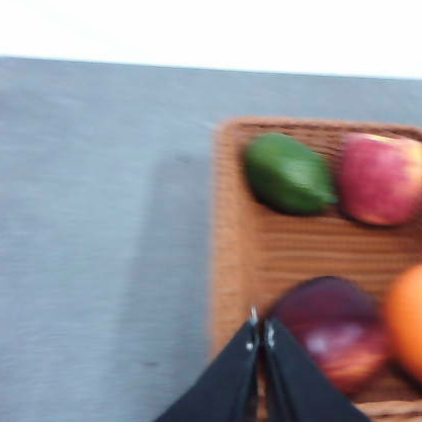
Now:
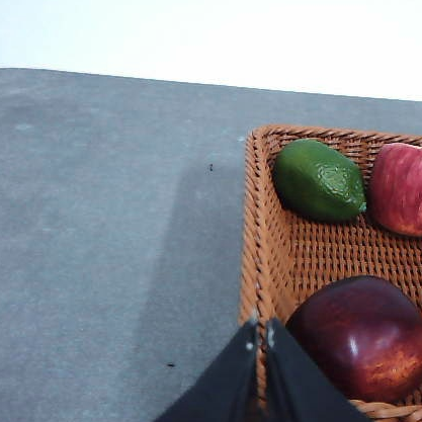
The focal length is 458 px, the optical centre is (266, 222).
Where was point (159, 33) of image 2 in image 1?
[124, 15]
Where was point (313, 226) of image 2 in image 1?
[282, 218]
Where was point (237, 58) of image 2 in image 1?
[205, 38]
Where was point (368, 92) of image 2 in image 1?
[339, 70]
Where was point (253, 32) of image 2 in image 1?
[221, 12]
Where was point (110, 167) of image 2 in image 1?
[82, 162]
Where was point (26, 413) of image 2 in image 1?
[16, 418]
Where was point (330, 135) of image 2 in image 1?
[296, 125]
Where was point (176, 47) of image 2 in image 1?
[142, 28]
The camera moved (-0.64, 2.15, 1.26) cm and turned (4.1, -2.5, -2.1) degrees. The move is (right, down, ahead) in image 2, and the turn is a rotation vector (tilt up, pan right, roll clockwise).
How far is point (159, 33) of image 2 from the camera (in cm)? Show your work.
Same point in image 1: (124, 15)
Lens distortion: small
With the camera's turn undone = (124, 15) rotated by (-4.1, 2.5, 2.1) degrees = (156, 51)
Shift in y = 51 - 33 = 18 px
Pixels from centre = 51 - 222 = -171 px
Depth = (focal length * move down - pixels from centre * move ahead) / shift = (458 * 2.15 - (-171) * 1.26) / 18 = (984.7 - (-215.46)) / 18 = 1200.16 / 18 = 66.7 cm
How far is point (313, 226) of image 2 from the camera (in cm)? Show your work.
Same point in image 1: (282, 218)
Lens distortion: small
With the camera's turn undone = (282, 218) rotated by (-4.1, 2.5, 2.1) degrees = (302, 252)
Shift in y = 252 - 226 = 26 px
Pixels from centre = 252 - 222 = 30 px
Depth = (focal length * move down - pixels from centre * move ahead) / shift = (458 * 2.15 - 30 * 1.26) / 26 = (984.7 - 37.8) / 26 = 946.9 / 26 = 36.4 cm
